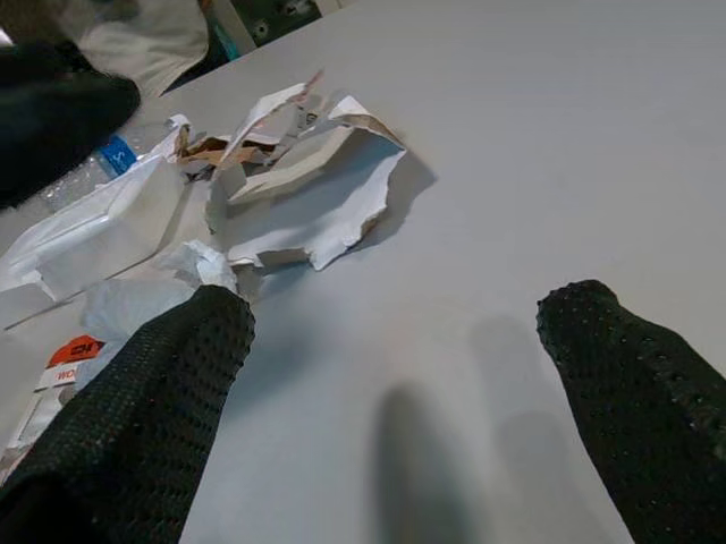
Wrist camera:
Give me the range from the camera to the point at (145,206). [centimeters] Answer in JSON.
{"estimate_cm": 33.9}

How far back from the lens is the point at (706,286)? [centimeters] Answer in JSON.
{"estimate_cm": 13.3}

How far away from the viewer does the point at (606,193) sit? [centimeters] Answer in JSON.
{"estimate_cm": 17.7}

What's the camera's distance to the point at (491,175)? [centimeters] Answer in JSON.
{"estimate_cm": 21.9}

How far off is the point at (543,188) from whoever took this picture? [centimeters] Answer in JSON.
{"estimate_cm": 19.5}

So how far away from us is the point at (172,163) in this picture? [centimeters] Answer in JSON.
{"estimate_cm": 38.7}

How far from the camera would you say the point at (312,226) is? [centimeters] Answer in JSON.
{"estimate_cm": 25.1}

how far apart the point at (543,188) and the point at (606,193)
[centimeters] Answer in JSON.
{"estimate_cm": 2.6}

